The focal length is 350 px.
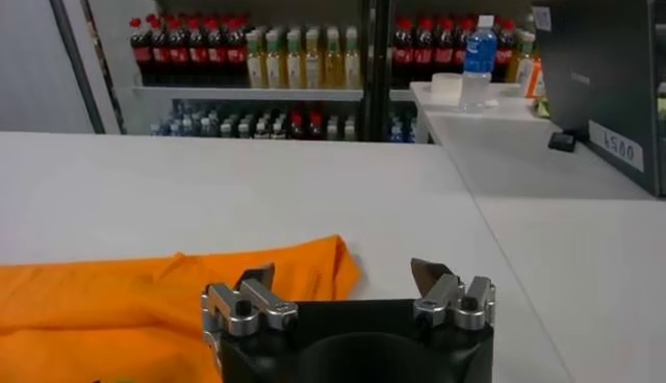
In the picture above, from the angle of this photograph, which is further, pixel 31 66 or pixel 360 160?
pixel 31 66

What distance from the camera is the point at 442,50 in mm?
1207

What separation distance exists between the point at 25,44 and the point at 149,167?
201.6 centimetres

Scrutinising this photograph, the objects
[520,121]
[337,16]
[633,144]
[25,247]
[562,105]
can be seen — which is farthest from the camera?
[337,16]

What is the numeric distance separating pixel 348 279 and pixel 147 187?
331mm

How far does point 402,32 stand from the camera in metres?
1.192

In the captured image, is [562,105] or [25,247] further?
[562,105]

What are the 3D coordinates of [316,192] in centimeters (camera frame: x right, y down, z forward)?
(-2.7, -0.4, 46.5)

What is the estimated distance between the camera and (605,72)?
48.1 cm

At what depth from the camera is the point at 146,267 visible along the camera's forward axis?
1.084 feet

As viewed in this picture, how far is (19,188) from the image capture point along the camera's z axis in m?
0.475

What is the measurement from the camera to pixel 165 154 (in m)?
0.574

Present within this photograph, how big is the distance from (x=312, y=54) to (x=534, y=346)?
117.4cm

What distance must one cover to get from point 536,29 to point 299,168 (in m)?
0.551

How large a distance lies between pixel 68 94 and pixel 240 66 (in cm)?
134.3

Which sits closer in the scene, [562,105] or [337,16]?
[562,105]

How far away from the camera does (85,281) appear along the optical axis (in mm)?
314

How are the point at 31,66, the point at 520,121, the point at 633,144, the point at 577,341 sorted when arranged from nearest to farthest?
the point at 577,341, the point at 633,144, the point at 520,121, the point at 31,66

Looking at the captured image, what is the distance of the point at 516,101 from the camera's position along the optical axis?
903 mm

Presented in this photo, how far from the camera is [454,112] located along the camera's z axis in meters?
0.814

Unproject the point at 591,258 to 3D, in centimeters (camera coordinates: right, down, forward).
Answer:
(26.0, 6.5, 34.9)

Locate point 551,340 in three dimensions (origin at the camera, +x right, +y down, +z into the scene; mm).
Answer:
(165, 112, 263)

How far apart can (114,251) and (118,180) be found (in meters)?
0.182
